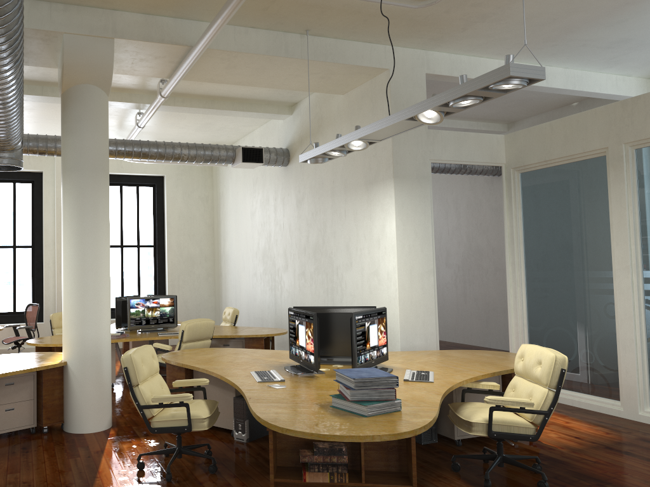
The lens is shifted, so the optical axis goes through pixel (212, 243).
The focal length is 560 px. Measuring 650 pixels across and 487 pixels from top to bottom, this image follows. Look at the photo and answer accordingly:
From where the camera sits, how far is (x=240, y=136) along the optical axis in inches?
456

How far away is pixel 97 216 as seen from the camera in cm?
605

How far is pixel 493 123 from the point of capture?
10.9 metres

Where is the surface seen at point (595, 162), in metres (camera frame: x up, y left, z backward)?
(0.92, -4.36, -6.41)

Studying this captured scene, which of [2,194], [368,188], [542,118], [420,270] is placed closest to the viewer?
[420,270]

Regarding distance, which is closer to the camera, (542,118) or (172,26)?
(172,26)

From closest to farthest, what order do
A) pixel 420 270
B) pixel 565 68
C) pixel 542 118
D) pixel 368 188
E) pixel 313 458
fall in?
pixel 313 458
pixel 420 270
pixel 368 188
pixel 565 68
pixel 542 118

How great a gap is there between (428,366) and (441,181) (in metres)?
8.62

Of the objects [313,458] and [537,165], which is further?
[537,165]

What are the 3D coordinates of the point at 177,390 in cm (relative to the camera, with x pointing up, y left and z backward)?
(-134, 32, -513)

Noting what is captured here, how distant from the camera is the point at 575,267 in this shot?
6651 millimetres

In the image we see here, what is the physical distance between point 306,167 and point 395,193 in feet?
7.63

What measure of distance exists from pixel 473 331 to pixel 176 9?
942 centimetres

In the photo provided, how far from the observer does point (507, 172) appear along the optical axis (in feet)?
24.5

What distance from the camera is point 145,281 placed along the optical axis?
69.5 feet

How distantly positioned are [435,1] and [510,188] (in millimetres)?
2903

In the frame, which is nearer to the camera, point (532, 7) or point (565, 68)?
point (532, 7)

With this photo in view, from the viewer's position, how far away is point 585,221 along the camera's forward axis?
6.53m

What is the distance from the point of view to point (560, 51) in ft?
24.1

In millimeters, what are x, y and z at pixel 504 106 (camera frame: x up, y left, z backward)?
(2389, -5082, -9784)

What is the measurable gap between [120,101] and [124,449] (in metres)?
5.31

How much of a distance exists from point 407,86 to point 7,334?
9170 mm

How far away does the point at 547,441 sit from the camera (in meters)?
5.31
